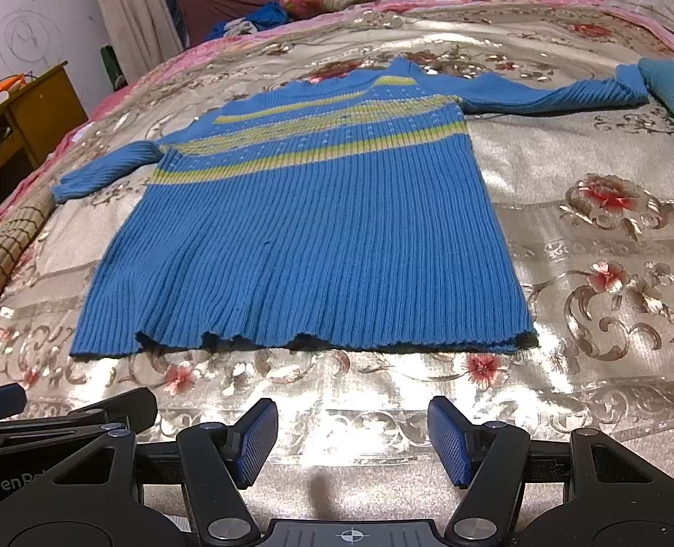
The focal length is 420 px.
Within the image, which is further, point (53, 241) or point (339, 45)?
point (339, 45)

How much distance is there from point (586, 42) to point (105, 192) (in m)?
0.833

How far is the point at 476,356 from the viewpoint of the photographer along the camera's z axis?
20.9 centimetres

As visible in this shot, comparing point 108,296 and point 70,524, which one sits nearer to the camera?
point 70,524

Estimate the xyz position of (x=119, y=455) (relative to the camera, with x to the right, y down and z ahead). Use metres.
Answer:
(-0.043, 0.035, 0.069)

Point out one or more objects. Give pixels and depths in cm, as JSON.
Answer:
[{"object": "floral bedspread", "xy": [633, 311], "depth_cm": 19.9}]

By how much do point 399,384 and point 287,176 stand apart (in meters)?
0.231

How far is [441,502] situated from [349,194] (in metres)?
0.238

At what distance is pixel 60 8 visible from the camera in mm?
1666

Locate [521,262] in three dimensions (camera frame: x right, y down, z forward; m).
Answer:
(0.115, -0.009, 0.245)

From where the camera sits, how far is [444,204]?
0.962ft

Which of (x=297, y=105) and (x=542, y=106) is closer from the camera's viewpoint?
(x=542, y=106)

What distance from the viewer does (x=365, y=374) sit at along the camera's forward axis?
21.7 cm

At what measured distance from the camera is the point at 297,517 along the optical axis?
16.9cm

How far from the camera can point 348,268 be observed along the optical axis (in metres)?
0.269

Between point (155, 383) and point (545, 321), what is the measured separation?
0.243 metres

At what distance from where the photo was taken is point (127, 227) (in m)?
0.371

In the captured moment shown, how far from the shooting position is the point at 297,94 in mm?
540
